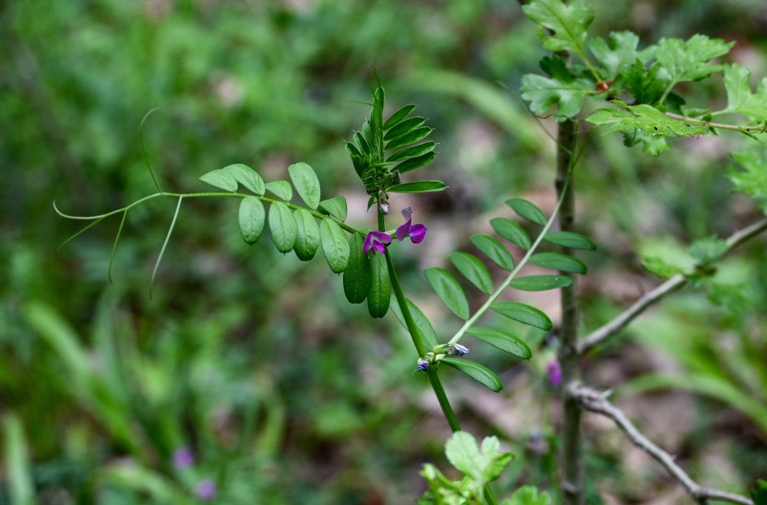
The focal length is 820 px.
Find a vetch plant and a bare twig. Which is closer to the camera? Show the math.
Vetch plant: at (376, 244), depth ≈ 19.3 cm
Bare twig: at (646, 445), depth ≈ 23.0 cm
Comparison: 19.3 < 23.0
Closer to the camera: vetch plant
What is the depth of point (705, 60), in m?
0.215
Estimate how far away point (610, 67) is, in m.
0.223
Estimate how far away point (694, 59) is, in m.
0.215
